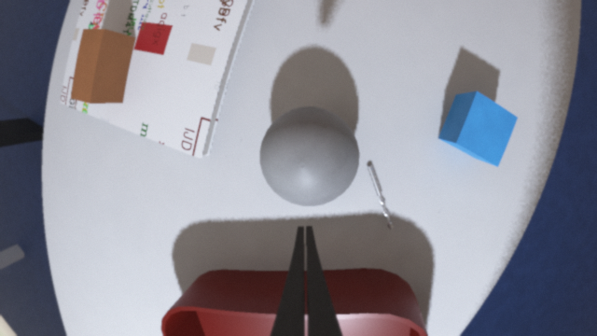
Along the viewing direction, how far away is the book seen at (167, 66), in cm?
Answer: 21 centimetres.
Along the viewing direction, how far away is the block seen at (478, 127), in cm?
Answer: 16 centimetres.
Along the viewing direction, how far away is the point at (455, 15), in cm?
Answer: 18 centimetres.
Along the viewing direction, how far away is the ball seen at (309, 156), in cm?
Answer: 15 centimetres.
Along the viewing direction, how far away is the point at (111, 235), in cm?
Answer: 28 centimetres.
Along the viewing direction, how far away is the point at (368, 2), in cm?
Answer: 19 centimetres.
